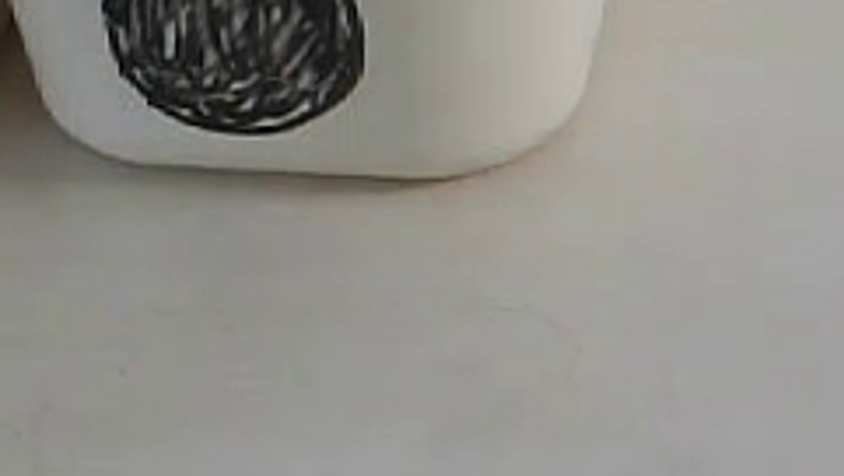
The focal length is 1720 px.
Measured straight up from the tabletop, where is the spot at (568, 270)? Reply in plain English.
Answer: Relative to the tabletop, the height of the spot at (568, 270) is 0.0 cm.
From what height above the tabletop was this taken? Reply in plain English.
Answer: The lens's height over the tabletop is 26.8 cm.
